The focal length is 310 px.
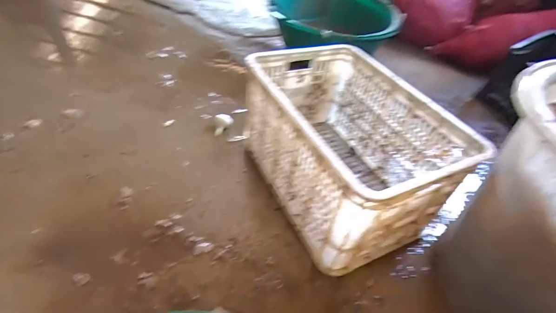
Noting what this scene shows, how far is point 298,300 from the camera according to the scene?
0.701 meters

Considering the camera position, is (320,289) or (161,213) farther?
(161,213)

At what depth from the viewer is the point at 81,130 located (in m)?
1.029

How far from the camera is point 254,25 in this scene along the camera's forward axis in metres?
1.522

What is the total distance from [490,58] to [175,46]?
1.496 meters

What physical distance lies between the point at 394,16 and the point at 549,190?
1095 mm

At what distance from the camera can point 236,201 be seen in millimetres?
835

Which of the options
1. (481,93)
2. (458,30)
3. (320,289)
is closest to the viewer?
(320,289)

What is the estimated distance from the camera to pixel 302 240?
0.744 metres

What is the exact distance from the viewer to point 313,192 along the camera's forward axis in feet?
2.169

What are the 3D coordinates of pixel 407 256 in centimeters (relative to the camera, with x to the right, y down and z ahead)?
(32.0, 24.8, 75.8)

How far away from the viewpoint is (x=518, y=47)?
1.091 meters

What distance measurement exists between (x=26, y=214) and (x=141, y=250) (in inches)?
15.22

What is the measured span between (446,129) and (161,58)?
1.181m

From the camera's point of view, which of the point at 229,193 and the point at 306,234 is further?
the point at 229,193

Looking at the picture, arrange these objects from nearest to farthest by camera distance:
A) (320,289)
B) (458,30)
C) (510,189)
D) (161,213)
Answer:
(510,189) → (320,289) → (161,213) → (458,30)

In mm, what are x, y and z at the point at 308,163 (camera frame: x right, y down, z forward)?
(65, 14, 654)

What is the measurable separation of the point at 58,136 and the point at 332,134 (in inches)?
34.61

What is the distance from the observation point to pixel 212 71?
4.764 ft

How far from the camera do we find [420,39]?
1.573 m

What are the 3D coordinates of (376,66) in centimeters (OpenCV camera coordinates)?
(27.5, -25.0, 85.7)

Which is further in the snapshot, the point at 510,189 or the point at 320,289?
the point at 320,289

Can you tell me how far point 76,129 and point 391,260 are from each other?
1.036 meters
